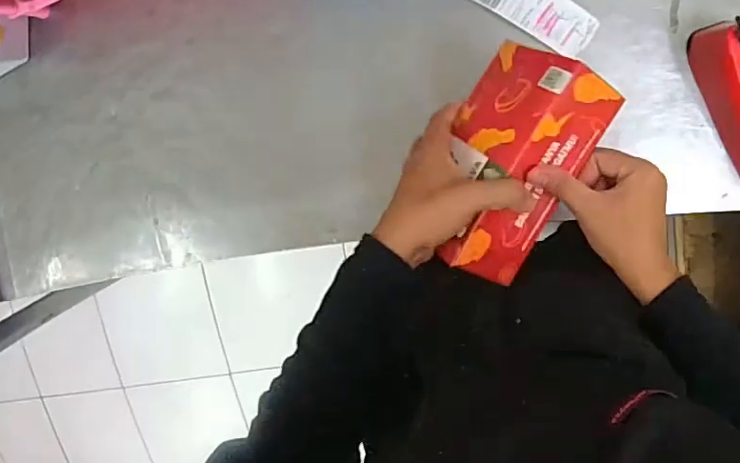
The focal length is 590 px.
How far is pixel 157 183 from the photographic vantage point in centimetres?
71.7

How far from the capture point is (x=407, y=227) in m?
0.42

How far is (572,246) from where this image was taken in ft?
1.66

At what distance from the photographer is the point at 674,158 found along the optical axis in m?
0.60

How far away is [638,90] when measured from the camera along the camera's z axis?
59.3cm

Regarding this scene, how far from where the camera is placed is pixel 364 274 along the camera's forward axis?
44.2 centimetres

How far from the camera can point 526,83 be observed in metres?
0.42

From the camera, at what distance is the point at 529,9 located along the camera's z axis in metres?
0.58

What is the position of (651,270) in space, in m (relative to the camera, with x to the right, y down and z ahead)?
(0.204, 0.026, 0.394)

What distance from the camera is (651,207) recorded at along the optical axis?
39.8 cm

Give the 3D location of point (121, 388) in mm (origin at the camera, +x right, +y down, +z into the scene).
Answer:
(-842, 457, 1753)
